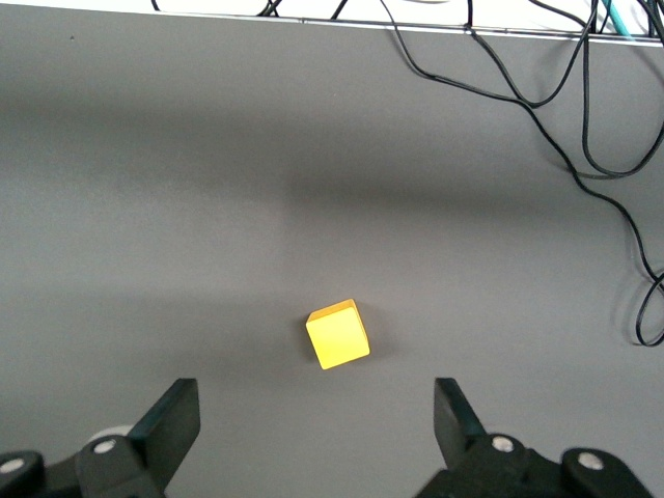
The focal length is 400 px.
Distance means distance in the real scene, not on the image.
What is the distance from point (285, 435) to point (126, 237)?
0.934 feet

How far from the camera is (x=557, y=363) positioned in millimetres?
438

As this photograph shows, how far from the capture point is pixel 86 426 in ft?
1.495

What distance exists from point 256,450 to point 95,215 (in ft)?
1.050

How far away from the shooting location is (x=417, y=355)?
44.1cm

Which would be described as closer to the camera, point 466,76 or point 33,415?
point 466,76

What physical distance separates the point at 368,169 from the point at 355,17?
0.543ft

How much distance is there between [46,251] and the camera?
1.469 feet

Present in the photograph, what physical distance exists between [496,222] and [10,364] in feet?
1.866

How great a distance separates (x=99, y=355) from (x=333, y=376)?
26.7cm

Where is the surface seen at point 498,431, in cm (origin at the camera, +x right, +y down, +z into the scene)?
(18.2, 20.1, 44.3)

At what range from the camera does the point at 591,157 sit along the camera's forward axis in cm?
42.7

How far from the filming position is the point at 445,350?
0.440 m

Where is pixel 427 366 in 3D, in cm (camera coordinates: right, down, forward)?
(10.3, 12.8, 44.2)

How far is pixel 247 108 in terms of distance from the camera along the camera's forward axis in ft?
1.426

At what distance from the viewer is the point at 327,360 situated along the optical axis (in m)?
0.394

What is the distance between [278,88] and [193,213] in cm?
16.4

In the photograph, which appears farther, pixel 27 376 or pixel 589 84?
pixel 27 376

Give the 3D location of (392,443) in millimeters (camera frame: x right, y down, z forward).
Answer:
(65, 216, 447)

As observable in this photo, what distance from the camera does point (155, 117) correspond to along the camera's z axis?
438 mm
